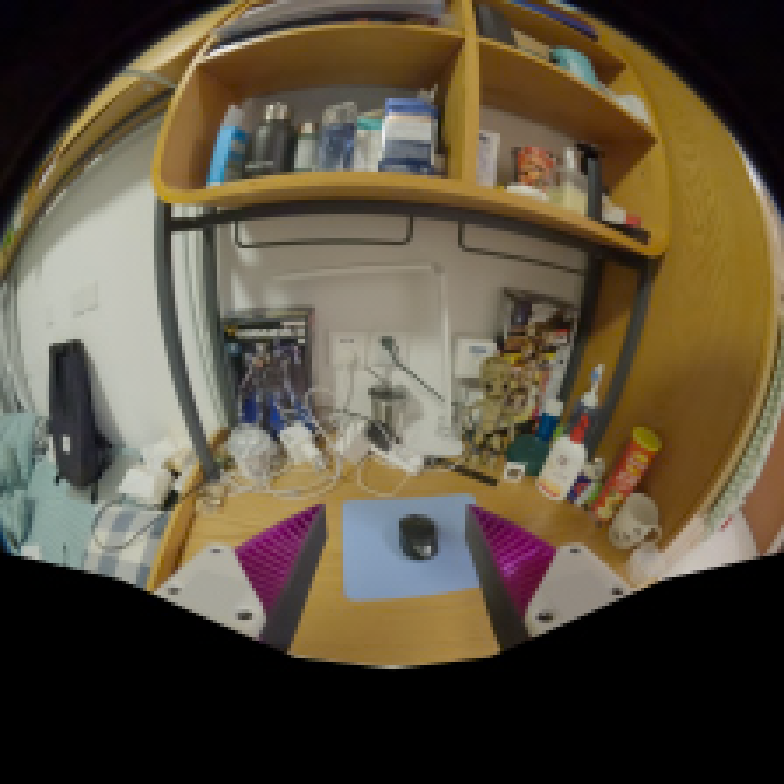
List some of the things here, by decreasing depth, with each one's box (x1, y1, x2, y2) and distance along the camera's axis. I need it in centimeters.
1. white desk lamp: [273, 262, 462, 458], 71.4 cm
2. blue bottle: [536, 399, 564, 444], 68.1 cm
3. white power strip: [371, 444, 424, 476], 64.1 cm
4. white spray bottle: [536, 413, 588, 500], 52.5 cm
5. black computer mouse: [399, 514, 438, 560], 45.4 cm
6. blue mouse pad: [343, 494, 480, 602], 43.9 cm
7. red chip canister: [592, 427, 662, 525], 40.2 cm

